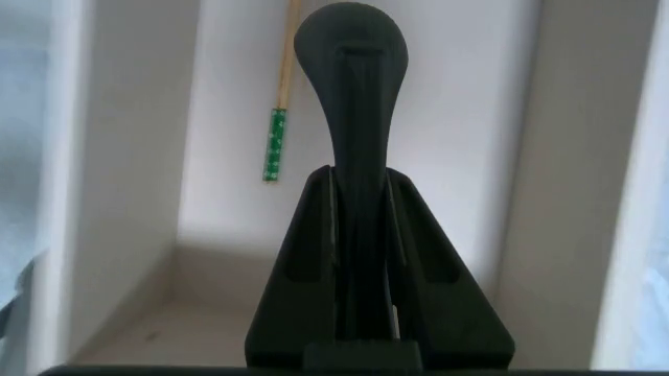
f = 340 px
Find the depth of the drawer floor near <470, 146>. (Unit: centimetres) Answer: Close to 34.9 cm.
What's the spatial distance between the spot at <321, 138> and the drawer floor near <470, 146> in centimetres? Answer: ~15.4 cm
Estimate, in the real 3D scene, the distance from the spot at <62, 251> to the spot at <516, 88>. (Unit: centimetres) Answer: Roughly 41.1 cm in a straight line.
How far into the scene is the spot at <490, 190>, counting from the camera in centimetres? Answer: I'd estimate 35.6 cm.
